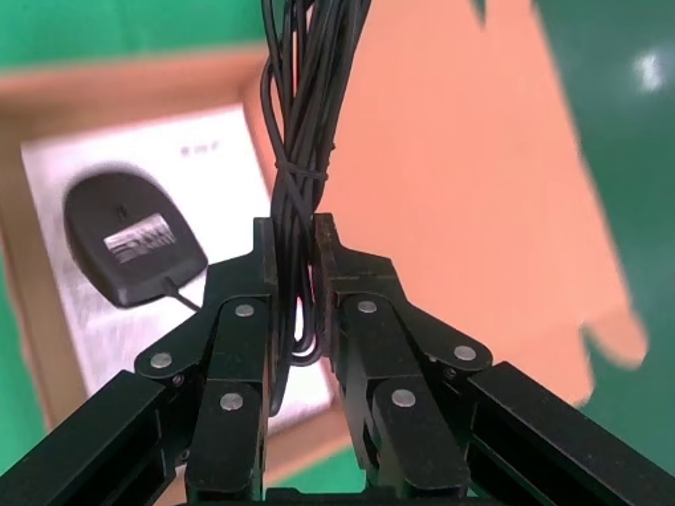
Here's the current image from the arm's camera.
Prompt: depth of the box at pixel (x=459, y=194)
(in centimetres)
Response: 39.7

Prompt: depth of the black mouse at pixel (x=139, y=256)
(in centimetres)
Response: 32.3

Prompt: Can the hand, opened 4 cm, get around the black mouse at pixel (x=139, y=256)? Write 1 for yes and 0 for no.
Response: 0

Prompt: How long would a straight line from the black mouse at pixel (x=139, y=256) to the box at pixel (x=459, y=194) be, in centimetres?
Response: 22.1

